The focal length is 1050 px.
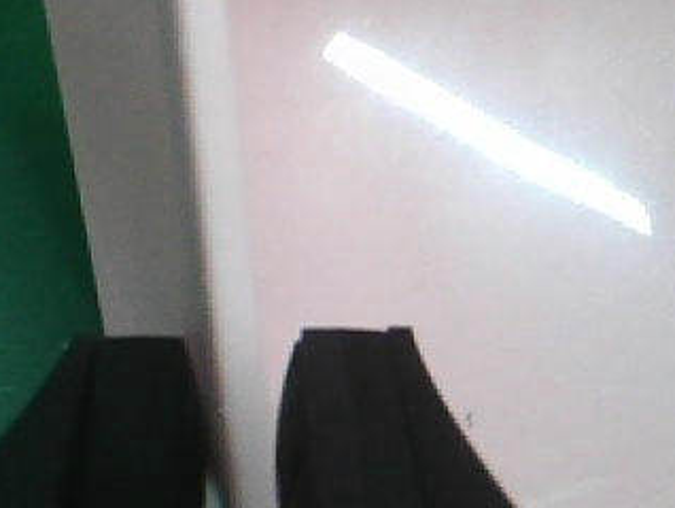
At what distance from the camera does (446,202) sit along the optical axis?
216mm

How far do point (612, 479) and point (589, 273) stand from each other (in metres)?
0.046

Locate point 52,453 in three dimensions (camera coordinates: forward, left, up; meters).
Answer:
(0.086, 0.023, -0.016)

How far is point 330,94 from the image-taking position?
20.0cm

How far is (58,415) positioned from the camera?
0.092 meters

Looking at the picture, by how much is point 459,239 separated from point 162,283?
10.2 centimetres

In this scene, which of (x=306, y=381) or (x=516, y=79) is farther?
(x=516, y=79)

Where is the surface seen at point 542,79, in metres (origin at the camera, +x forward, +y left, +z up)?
(0.223, -0.043, 0.037)

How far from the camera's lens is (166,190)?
0.117 meters

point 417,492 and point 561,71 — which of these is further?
point 561,71

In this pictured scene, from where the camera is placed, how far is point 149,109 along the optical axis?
0.392 ft

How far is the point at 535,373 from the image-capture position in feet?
0.763

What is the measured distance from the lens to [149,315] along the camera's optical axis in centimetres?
14.2

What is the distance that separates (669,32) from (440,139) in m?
0.065

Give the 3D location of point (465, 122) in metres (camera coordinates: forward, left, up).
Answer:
(0.215, -0.026, 0.027)

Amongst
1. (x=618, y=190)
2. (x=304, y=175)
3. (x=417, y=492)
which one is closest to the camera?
(x=417, y=492)

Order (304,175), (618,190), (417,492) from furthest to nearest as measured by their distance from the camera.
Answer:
(618,190) > (304,175) > (417,492)

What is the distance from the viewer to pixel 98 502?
0.085 meters

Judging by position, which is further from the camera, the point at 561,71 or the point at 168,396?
the point at 561,71

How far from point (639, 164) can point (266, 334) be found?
0.094 metres

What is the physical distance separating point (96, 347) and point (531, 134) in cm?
14.0

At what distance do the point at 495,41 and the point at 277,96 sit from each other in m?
0.050

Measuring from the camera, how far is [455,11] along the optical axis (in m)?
0.210
